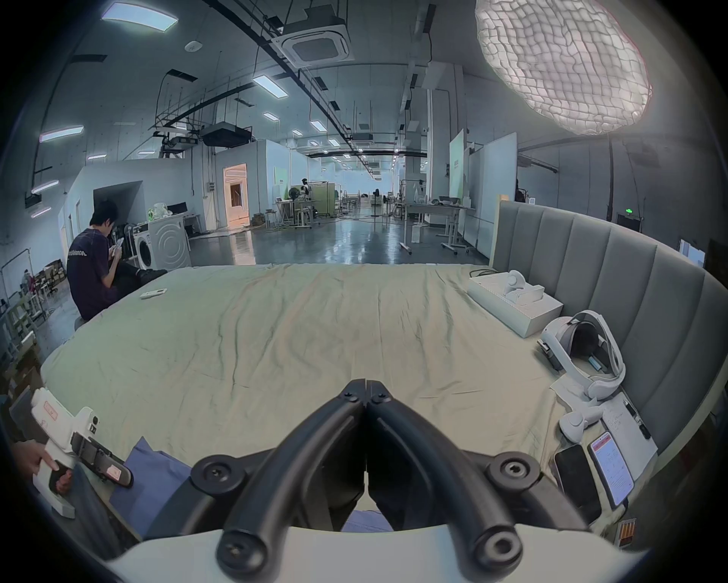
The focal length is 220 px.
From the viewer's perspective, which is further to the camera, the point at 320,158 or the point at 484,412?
the point at 320,158

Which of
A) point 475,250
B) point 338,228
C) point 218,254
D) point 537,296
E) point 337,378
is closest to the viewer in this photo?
point 337,378

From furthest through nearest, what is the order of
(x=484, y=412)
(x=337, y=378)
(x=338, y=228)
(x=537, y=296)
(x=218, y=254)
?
(x=338, y=228) → (x=218, y=254) → (x=537, y=296) → (x=337, y=378) → (x=484, y=412)

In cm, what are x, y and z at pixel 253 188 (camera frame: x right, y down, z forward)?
(-374.0, -349.9, 616.9)

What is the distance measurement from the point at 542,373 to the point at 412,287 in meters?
0.527

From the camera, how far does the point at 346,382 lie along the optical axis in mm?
385

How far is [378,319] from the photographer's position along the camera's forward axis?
59.2cm

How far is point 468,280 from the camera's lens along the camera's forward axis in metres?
0.847

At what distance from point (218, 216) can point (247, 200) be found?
4.413ft

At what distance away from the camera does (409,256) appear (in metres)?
3.023

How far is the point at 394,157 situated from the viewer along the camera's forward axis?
6.268 m

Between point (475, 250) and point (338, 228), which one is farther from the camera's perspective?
point (338, 228)

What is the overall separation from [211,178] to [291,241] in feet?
17.062

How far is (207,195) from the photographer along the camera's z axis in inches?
227.10

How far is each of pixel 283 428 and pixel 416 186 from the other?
24.174ft

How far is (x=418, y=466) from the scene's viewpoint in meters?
0.050

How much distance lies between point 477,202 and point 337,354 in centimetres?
383.2

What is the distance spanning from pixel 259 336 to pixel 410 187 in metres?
7.066

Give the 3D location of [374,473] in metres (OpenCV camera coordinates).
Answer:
(0.005, 0.084, 0.077)

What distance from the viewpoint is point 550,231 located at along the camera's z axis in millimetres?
548

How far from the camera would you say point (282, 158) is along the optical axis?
629.3cm

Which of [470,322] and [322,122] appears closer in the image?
[470,322]

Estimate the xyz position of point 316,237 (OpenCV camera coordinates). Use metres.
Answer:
(-1.007, -1.155, 4.449)
